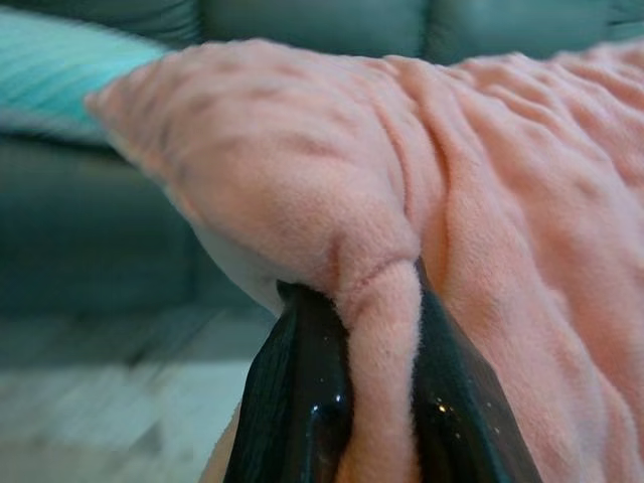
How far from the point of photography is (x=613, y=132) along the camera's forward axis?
0.160 meters

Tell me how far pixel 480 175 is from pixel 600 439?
0.072 m

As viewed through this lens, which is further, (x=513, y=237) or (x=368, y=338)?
(x=513, y=237)

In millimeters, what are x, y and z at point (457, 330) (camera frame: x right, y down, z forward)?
(21, 14, 65)

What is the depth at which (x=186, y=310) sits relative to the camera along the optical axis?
0.932m

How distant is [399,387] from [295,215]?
0.034 m

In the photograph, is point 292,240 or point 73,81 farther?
point 73,81

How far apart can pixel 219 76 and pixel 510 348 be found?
11.4cm

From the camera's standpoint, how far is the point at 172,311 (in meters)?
0.925

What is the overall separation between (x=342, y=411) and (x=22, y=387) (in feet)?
3.261

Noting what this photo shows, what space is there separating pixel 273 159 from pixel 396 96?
7.8cm

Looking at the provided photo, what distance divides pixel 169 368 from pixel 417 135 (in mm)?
857

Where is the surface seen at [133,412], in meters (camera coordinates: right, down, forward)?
(-0.374, 0.335, 0.795)

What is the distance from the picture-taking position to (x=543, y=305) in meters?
0.100

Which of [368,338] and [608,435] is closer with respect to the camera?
[368,338]

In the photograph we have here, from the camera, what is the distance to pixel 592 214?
0.123 metres

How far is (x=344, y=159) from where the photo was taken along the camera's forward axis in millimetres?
86

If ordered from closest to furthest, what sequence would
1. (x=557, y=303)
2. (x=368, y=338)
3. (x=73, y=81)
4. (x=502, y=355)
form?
(x=368, y=338) < (x=502, y=355) < (x=557, y=303) < (x=73, y=81)

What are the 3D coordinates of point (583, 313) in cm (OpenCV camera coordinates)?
(6.8, 1.9, 10.8)

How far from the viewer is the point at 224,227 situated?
8.3 cm

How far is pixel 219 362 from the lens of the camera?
34.34 inches

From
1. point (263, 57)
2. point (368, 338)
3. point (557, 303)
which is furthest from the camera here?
point (263, 57)

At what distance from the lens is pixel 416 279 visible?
6.9cm
